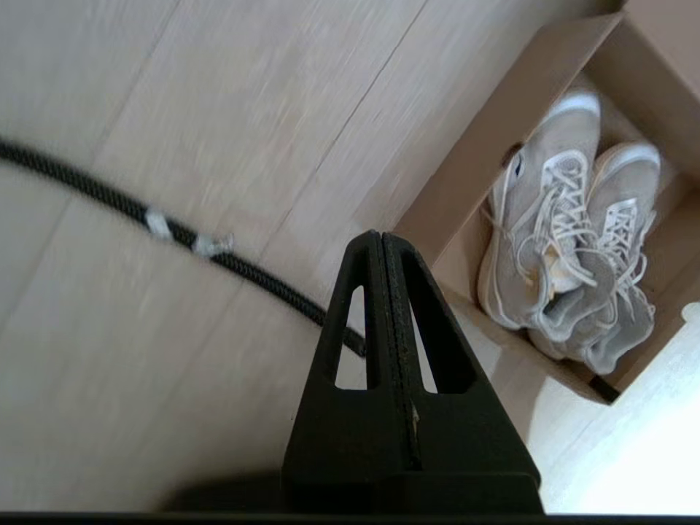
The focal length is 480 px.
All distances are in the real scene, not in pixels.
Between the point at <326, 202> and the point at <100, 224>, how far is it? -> 0.252 m
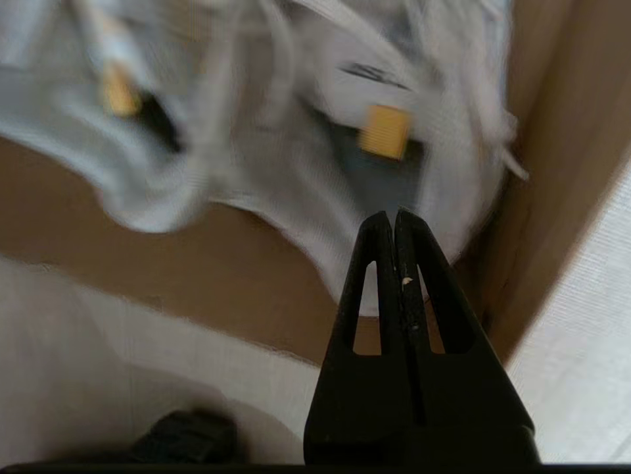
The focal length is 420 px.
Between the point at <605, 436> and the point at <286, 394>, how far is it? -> 0.264 m
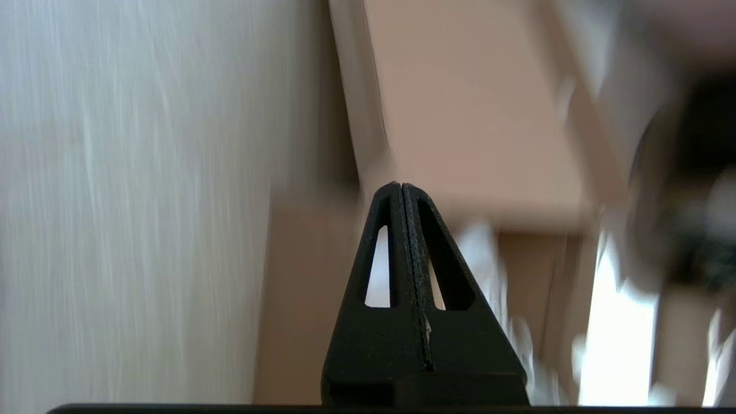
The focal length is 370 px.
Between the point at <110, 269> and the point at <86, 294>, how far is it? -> 0.020 m
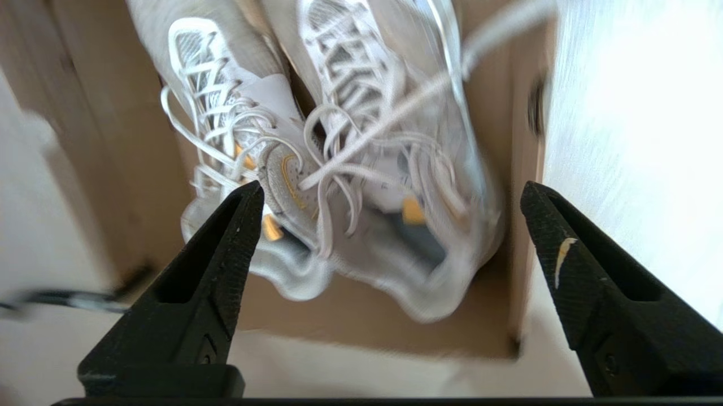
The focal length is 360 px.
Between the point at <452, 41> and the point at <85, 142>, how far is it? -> 0.282 m
